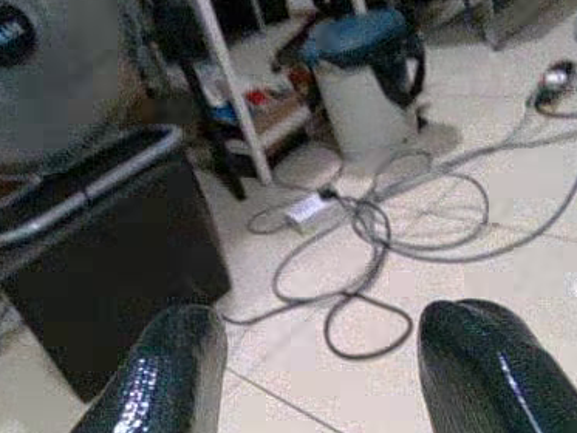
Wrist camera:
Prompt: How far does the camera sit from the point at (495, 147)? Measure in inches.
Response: About 55.2 in.

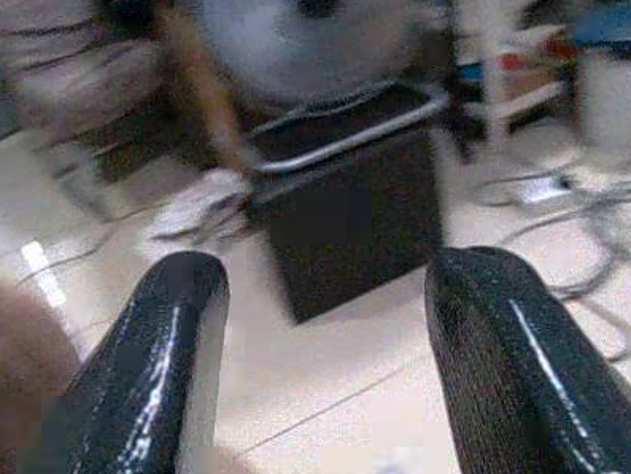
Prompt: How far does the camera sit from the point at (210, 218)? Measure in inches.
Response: About 60.2 in.

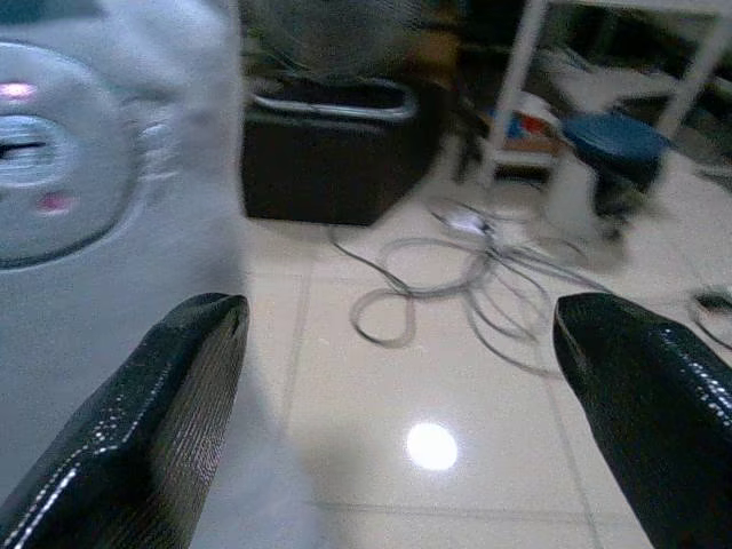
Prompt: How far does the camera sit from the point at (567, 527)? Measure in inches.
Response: About 30.2 in.

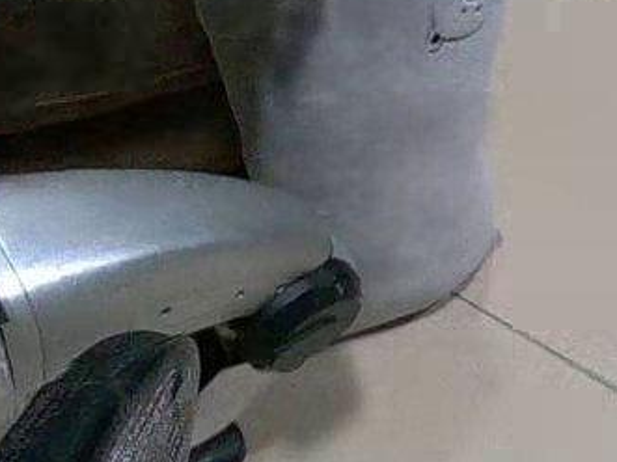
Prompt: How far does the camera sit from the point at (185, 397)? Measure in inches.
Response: About 3.9 in.

